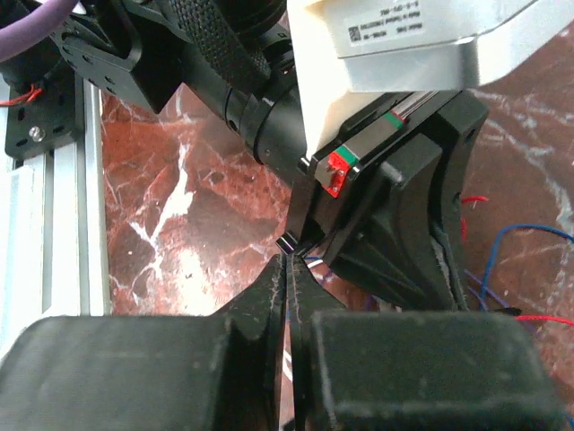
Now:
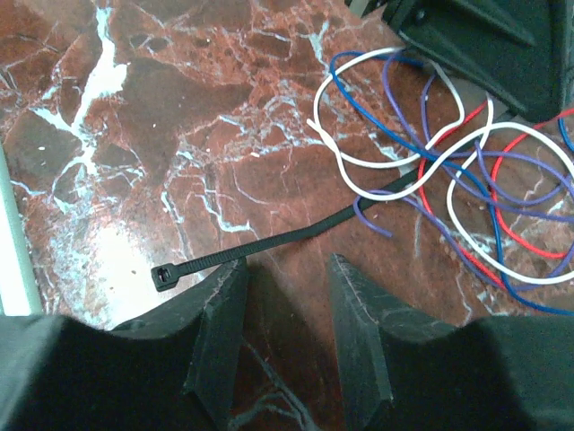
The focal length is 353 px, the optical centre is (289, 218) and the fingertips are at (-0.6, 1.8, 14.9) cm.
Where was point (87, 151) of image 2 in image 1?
[157, 259]
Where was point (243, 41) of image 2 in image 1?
[278, 181]
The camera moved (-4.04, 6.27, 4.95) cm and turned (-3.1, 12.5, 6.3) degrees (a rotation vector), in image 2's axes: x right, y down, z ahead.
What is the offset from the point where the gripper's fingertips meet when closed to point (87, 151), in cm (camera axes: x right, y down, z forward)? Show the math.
Match in image 1: (157, 259)
Lens distortion: small
Without the rotation = (157, 259) rotated by (3.1, -12.5, -6.3) degrees = (66, 264)
Parallax in y = 264 - 151 = 113 px
Pixels from centre = 264 - 218 = 46 px
Depth = (focal length × move down - pixels from centre × move ahead) / parallax = (353 × 6.27 - 46 × 4.95) / 113 = (2213.31 - 227.7) / 113 = 1985.61 / 113 = 17.6 cm
Right of the camera = (x - centre x) × depth / focal length = (87 - 289) × 17.6 / 353 = -10.1 cm
Down from the camera = (y - centre y) × depth / focal length = (151 - 218) × 17.6 / 353 = -3.3 cm
Offset = (right, down, depth) - fingertips = (-10.1, -3.3, 17.6) - (-0.6, 1.8, 14.9) = (-9.5, -5.1, 2.7) cm
Between the fingers? no
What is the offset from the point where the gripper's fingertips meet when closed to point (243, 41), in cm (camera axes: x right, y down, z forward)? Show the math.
Match in image 1: (278, 181)
Lens distortion: small
Without the rotation = (278, 181) rotated by (3.1, -12.5, -6.3) degrees = (194, 166)
Parallax in y = 166 - 41 = 125 px
Pixels from centre = 166 - 218 = -52 px
Depth = (focal length × move down - pixels from centre × move ahead) / parallax = (353 × 6.27 - (-52) × 4.95) / 125 = (2213.31 - (-257.4)) / 125 = 2470.71 / 125 = 19.8 cm
Right of the camera = (x - centre x) × depth / focal length = (243 - 289) × 19.8 / 353 = -2.6 cm
Down from the camera = (y - centre y) × depth / focal length = (41 - 218) × 19.8 / 353 = -9.9 cm
Offset = (right, down, depth) - fingertips = (-2.6, -9.9, 19.8) - (-0.6, 1.8, 14.9) = (-2.0, -11.7, 4.9) cm
Between the fingers? no
